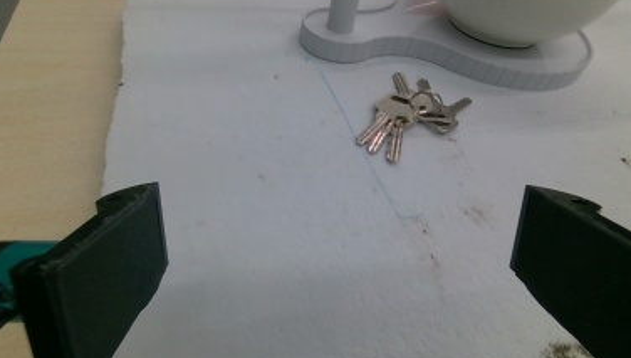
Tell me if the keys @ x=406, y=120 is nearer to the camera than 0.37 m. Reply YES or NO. YES
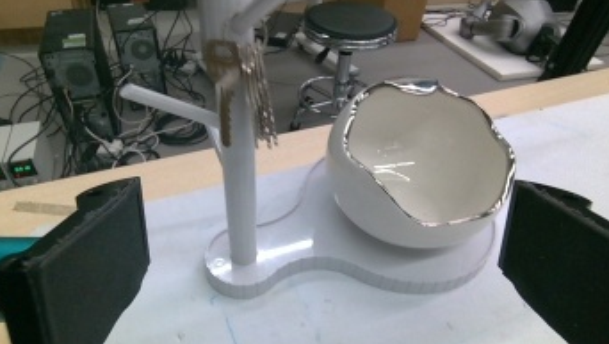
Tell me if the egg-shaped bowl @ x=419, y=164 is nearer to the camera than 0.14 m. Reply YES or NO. NO
